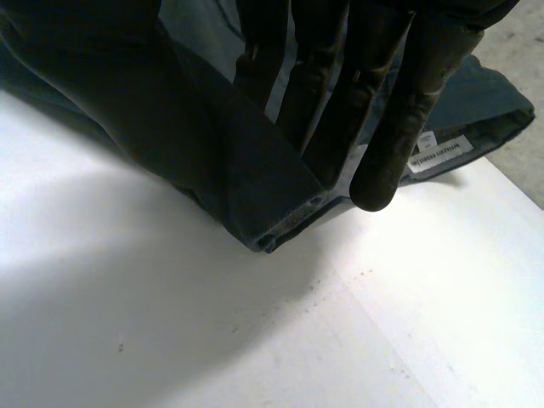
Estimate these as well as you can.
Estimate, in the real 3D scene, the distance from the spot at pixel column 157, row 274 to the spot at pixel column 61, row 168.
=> Straight line: 54 millimetres.
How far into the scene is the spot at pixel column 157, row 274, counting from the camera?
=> Looks like 114 millimetres.
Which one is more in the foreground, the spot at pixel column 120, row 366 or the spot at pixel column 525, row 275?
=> The spot at pixel column 120, row 366 is in front.
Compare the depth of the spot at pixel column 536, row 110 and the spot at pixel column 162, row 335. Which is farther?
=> It's the spot at pixel column 536, row 110.
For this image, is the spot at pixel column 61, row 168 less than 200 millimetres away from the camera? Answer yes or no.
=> Yes.
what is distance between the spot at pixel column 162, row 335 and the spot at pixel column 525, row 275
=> 321 millimetres or so.
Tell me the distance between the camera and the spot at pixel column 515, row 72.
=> Roughly 529 millimetres from the viewpoint.
